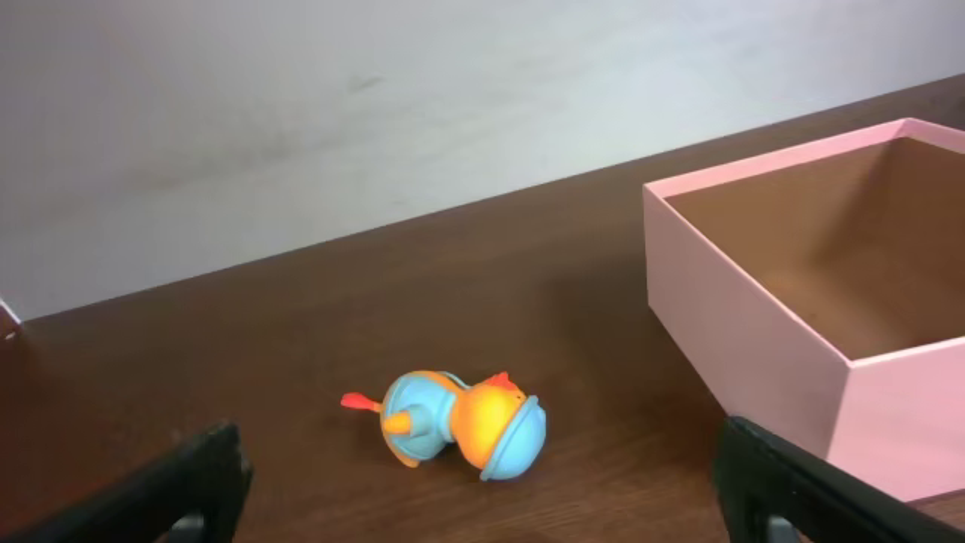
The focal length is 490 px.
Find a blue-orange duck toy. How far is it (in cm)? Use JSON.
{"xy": [438, 412], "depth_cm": 27.7}
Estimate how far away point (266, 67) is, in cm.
52.8
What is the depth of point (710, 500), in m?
0.24
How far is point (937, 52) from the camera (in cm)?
61.6
